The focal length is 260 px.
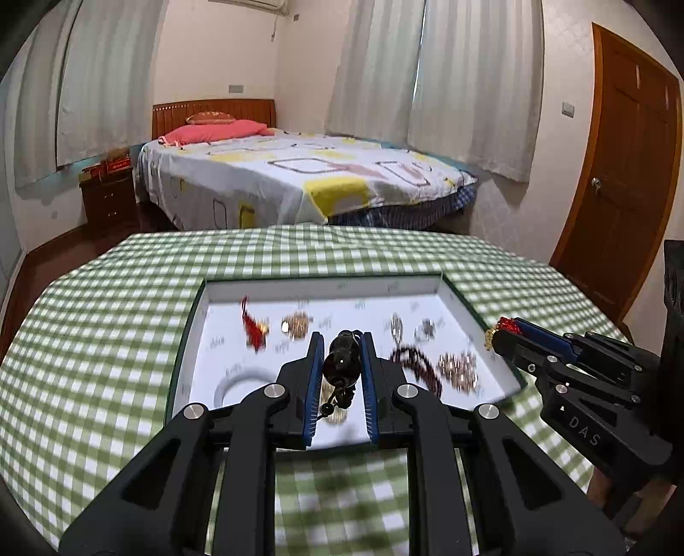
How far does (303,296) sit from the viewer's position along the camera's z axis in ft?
1.092

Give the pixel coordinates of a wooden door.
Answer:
[620, 171]

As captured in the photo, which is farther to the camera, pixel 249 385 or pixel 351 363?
pixel 249 385

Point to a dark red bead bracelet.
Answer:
(421, 368)

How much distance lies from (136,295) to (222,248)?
17.0 cm

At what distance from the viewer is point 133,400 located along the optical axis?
0.174m

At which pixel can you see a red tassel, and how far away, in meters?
(252, 329), 0.269 meters

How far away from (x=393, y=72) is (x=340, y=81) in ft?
1.668

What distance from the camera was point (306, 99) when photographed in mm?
2166

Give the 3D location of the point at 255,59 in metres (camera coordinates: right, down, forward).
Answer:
(-0.916, -2.282, 1.959)

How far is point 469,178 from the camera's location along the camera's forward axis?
1.462m

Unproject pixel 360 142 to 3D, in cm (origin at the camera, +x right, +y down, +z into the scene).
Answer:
(13.6, -98.7, 177.9)

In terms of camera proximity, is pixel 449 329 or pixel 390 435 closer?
pixel 390 435

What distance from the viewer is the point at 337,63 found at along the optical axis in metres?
1.799

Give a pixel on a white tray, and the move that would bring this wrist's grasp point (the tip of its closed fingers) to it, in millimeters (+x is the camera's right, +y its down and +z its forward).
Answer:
[457, 300], offset (156, -2, 201)

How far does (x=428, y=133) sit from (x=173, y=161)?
159.6 centimetres

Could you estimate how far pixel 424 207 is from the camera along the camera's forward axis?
3.471 feet

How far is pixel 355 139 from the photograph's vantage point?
75.32 inches

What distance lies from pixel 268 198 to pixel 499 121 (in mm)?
1505

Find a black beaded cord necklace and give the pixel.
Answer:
(340, 364)

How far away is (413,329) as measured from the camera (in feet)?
1.024

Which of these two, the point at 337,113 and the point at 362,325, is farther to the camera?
the point at 337,113
